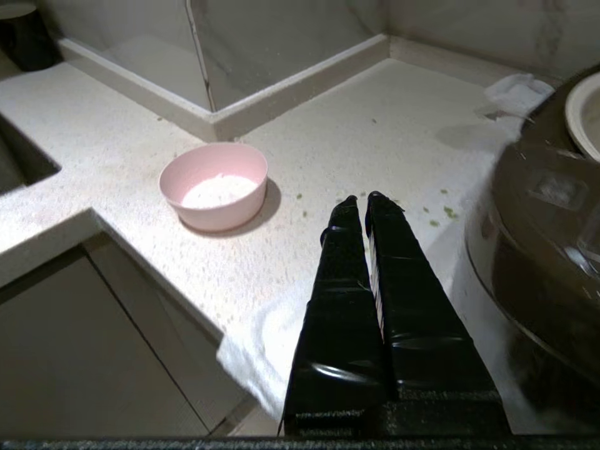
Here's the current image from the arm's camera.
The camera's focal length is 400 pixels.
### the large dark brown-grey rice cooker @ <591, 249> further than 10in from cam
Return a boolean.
false

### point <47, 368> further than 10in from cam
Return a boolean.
true

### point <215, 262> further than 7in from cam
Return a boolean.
true

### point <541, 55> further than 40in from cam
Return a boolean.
false

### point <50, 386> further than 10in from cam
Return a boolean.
true

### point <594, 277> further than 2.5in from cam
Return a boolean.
true

